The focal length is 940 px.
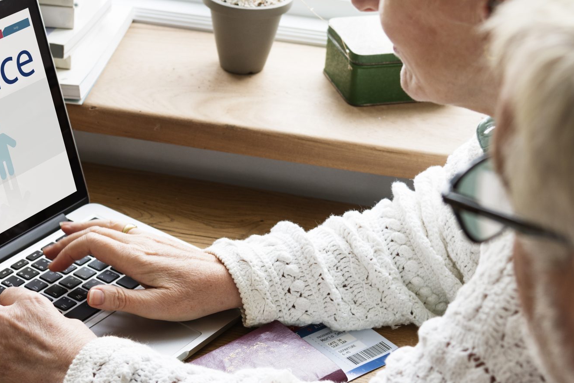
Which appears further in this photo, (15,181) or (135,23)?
(135,23)

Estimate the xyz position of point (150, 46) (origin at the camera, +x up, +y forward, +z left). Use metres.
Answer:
(0.25, 1.64, 0.24)

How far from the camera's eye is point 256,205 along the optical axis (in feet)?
4.66

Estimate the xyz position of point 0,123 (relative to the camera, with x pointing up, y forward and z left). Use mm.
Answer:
(86, 1170, 362)

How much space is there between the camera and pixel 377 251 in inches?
47.0

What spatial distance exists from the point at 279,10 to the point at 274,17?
0.8 inches

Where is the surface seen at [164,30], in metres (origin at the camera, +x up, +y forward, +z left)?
(0.29, 1.71, 0.22)

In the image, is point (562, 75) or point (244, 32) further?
point (244, 32)

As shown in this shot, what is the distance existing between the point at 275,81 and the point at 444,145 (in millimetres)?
310

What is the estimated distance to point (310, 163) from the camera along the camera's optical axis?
4.68 feet

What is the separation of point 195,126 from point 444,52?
0.55 metres

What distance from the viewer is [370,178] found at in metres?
1.50

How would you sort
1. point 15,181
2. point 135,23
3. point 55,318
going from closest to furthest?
point 55,318
point 15,181
point 135,23

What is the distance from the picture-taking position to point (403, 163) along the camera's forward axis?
4.60 ft

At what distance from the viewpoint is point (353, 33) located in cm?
151

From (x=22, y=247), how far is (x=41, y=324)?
0.77 feet

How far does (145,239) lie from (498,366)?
1.75ft

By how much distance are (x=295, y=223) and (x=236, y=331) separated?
0.81ft

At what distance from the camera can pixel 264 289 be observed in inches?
44.1

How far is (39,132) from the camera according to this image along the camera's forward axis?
123cm

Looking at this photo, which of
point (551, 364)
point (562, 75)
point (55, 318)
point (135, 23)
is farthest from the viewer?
point (135, 23)

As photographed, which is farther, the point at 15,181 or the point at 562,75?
the point at 15,181

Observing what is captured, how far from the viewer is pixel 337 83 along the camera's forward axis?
5.11ft
